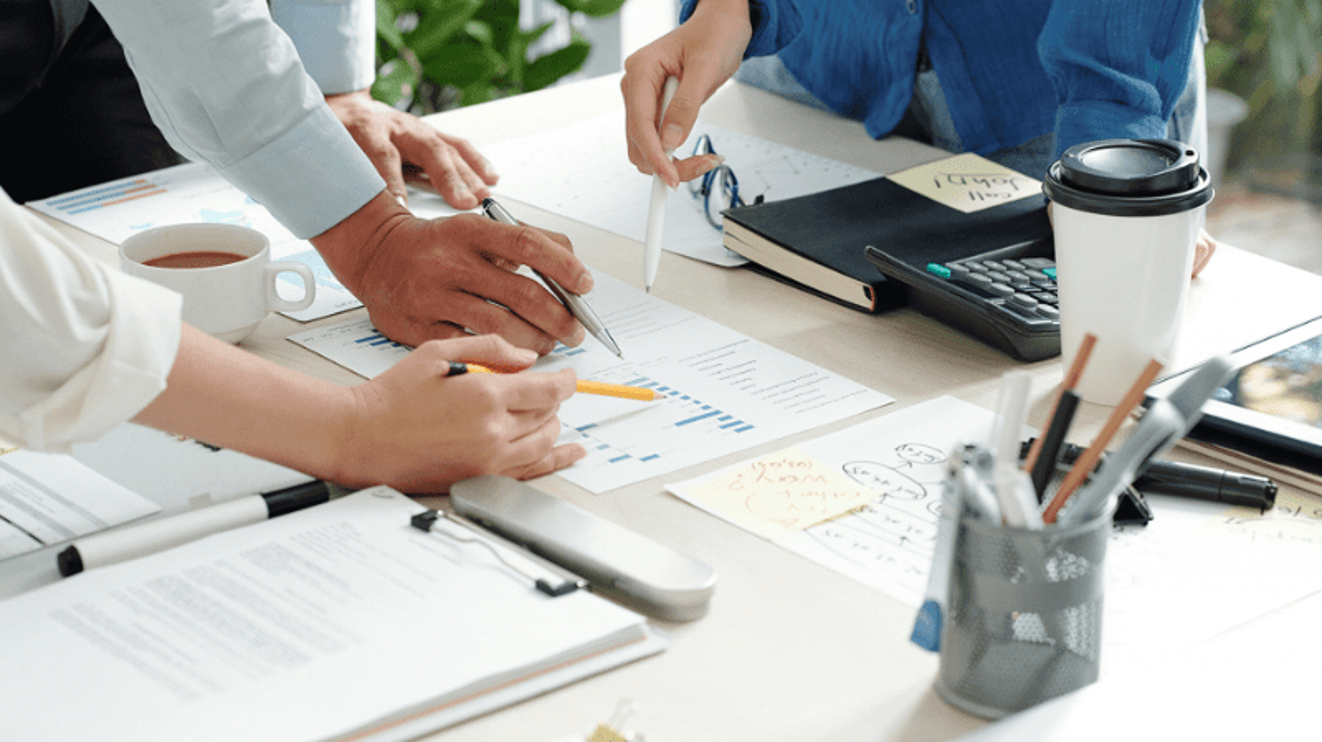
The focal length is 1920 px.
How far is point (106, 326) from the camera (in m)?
0.835
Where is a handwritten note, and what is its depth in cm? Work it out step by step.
Pixel: (888, 503)
Opposite edges: (775, 539), (1030, 433)
Size in pixels = √((1030 - 775)² + (539 - 433)²) = 276 px
Actual size ≈ 13.5 cm
Distance = focal length · actual size / size in pixels = 1920 · 13.5 / 276 = 93.9 cm
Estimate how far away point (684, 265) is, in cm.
123.9
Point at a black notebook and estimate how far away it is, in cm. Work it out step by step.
Pixel: (889, 223)
Opposite edges: (727, 247), (1041, 197)
Size in pixels = √((1041 - 727)² + (247 - 197)²) = 318 px
Actual size ≈ 20.3 cm
Distance = focal length · actual size / size in pixels = 1920 · 20.3 / 318 = 122.6 cm
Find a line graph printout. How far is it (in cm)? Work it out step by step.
Pixel: (671, 362)
Opposite edges: (290, 337), (889, 402)
Size in pixels = √((889 - 290)² + (402 - 337)²) = 603 px
Actual size ≈ 33.0 cm
Distance = focal length · actual size / size in pixels = 1920 · 33.0 / 603 = 105.1 cm
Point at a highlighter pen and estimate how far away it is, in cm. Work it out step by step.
Pixel: (185, 526)
Opposite edges: (57, 562), (328, 489)
Size in pixels = √((328 - 57)² + (562 - 489)²) = 281 px
Actual size ≈ 12.8 cm
Distance = focal length · actual size / size in pixels = 1920 · 12.8 / 281 = 87.5 cm
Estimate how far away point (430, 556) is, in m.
0.859
